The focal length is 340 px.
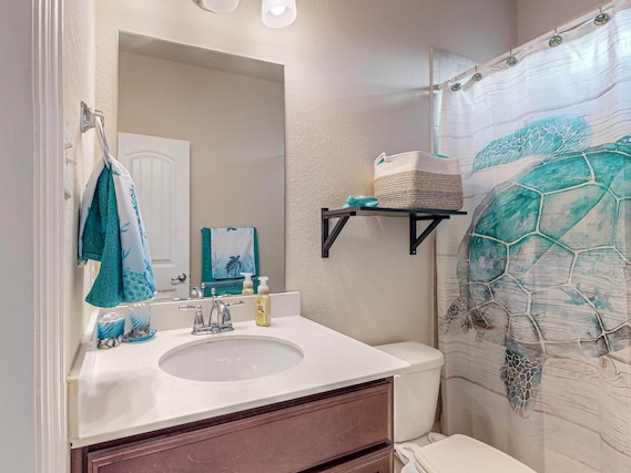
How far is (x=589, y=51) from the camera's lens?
4.12 ft

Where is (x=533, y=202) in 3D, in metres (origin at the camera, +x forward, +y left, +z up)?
(1.38, -0.87, 0.14)

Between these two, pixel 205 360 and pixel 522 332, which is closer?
pixel 205 360

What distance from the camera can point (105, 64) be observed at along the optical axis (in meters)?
1.12

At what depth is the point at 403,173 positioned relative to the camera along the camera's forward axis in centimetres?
141

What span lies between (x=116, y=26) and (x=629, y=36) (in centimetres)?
168

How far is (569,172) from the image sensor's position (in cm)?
128

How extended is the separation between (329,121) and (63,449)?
1356mm

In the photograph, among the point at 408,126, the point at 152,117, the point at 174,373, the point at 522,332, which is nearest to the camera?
the point at 174,373

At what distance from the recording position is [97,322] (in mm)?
996

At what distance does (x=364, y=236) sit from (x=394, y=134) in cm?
52

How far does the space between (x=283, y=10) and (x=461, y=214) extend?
3.58ft

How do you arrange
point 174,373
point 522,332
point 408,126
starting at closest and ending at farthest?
point 174,373 → point 522,332 → point 408,126

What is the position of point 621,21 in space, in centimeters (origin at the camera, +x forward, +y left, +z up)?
(114, -101, 71)

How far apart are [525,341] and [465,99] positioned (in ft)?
3.74

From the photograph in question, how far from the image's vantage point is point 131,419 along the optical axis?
0.63 metres

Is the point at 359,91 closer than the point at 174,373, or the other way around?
the point at 174,373

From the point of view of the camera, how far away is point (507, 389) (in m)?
1.47

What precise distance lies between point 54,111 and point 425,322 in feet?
5.64

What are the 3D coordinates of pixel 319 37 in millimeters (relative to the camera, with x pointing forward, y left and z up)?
(1486, -18, 863)

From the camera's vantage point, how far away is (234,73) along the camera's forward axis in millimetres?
1322

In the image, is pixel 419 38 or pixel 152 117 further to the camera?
pixel 419 38

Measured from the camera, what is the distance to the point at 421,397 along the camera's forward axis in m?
1.45
